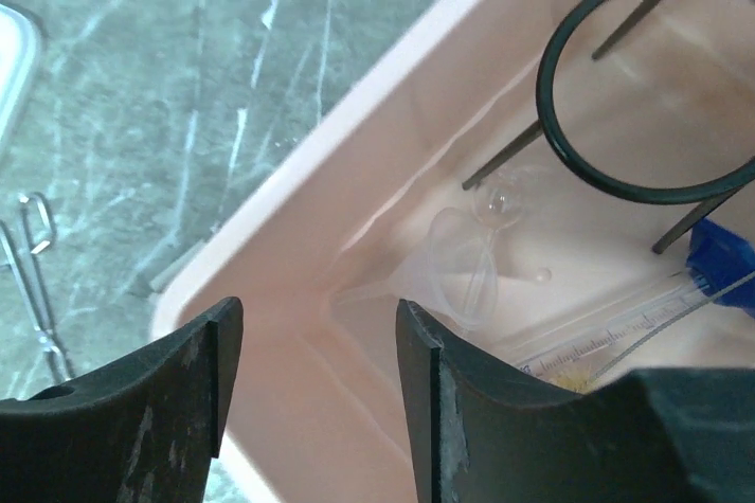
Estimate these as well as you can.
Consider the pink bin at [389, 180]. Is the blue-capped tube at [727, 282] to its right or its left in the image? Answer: right
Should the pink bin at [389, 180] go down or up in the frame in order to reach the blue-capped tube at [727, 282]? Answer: down
